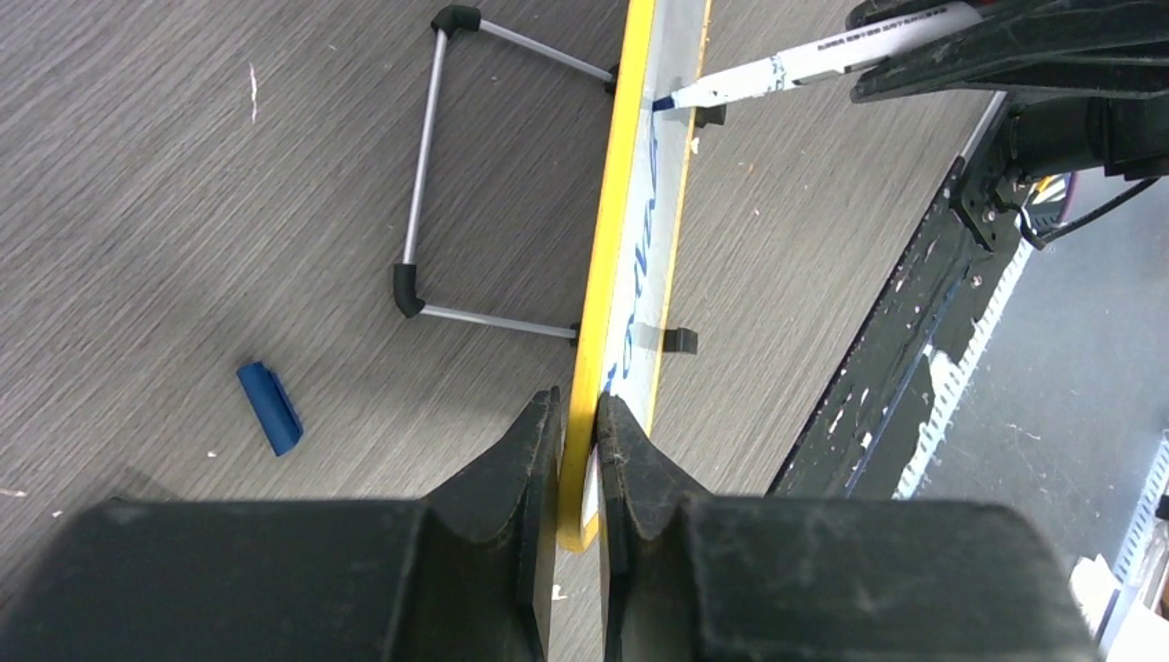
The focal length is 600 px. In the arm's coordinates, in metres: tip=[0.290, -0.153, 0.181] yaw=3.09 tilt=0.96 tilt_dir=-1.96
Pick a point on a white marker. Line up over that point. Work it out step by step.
White marker: pixel (849, 51)
Spot straight below the gripper: (435, 373)
Error right in the image ≈ 0.063 m
Error up in the image ≈ 0.090 m
Image right, in the arm's axes = (cos(yaw), sin(yaw)) = (cos(3.09), sin(3.09)) = (-0.999, 0.052)
Image up, in the arm's axes = (-sin(yaw), cos(yaw)) = (-0.052, -0.999)
Move = error right × image right + error up × image up = 0.063 × (-0.999, 0.052) + 0.090 × (-0.052, -0.999) = (-0.068, -0.087) m
Target = tip + move = (0.290, -0.153) + (-0.068, -0.087) = (0.222, -0.240) m
Distance to move = √((-0.068)² + (-0.087)²) = 0.110 m
Lined up before the move (within 0.02 m)? 0.110 ≥ 0.02, so no
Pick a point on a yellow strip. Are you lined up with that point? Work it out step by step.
Yellow strip: pixel (574, 537)
Spot straight below the gripper: (435, 373)
Error right in the image ≈ -0.007 m, after correcting for the viewing angle (in raw pixels, the point is right of the landing spot)
Error up in the image ≈ -0.027 m
Image right, in the arm's axes = (cos(yaw), sin(yaw)) = (cos(3.09), sin(3.09)) = (-0.999, 0.052)
Image up, in the arm's axes = (-sin(yaw), cos(yaw)) = (-0.052, -0.999)
Move = error right × image right + error up × image up = -0.007 × (-0.999, 0.052) + (-0.027) × (-0.052, -0.999) = (0.008, 0.027) m
Target = tip + move = (0.290, -0.153) + (0.008, 0.027) = (0.298, -0.126) m
Distance to move = √(0.008² + 0.027²) = 0.028 m
Lined up (within 0.02 m)? 0.028 ≥ 0.02, so no
